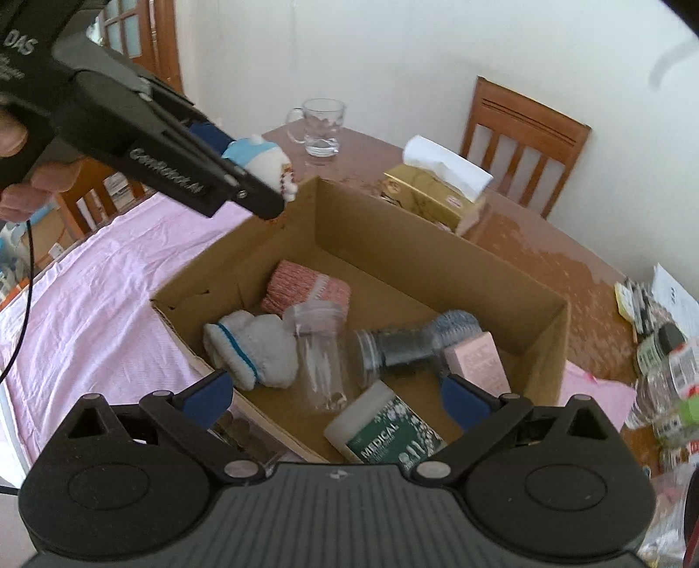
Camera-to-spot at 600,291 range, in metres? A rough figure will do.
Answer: About 0.41 m.
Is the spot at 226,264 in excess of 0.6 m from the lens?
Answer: Nope.
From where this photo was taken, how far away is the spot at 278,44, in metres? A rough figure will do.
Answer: About 1.06 m.
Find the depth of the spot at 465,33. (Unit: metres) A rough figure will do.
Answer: About 0.69 m.
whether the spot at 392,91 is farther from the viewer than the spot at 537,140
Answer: Yep.
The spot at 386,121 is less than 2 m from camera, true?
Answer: Yep.
